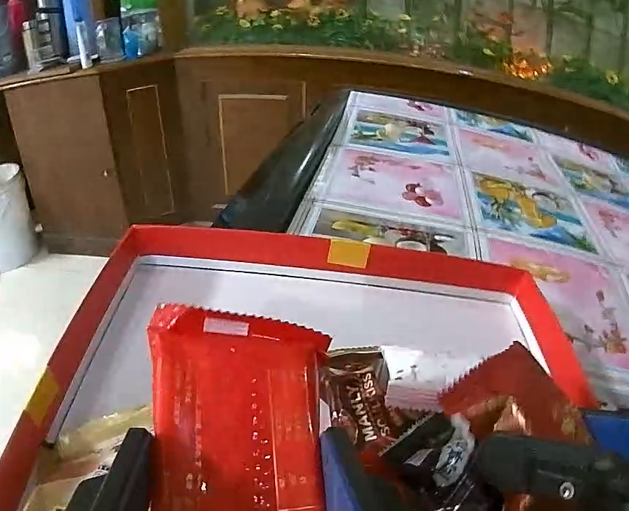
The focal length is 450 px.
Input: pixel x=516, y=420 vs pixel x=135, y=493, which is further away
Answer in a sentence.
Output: Between pixel x=516, y=420 and pixel x=135, y=493, the more distant from the lens is pixel x=516, y=420.
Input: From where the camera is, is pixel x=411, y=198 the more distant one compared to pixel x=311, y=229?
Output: Yes
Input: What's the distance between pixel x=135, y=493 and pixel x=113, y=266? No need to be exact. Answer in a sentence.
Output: A straight line from pixel x=135, y=493 to pixel x=113, y=266 would be 18 centimetres long.
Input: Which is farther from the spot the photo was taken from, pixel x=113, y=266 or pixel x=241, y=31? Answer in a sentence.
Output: Of pixel x=113, y=266 and pixel x=241, y=31, the one farther from the camera is pixel x=241, y=31.
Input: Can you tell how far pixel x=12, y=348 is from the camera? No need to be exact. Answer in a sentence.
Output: The z-distance from the camera to pixel x=12, y=348 is 120 centimetres.
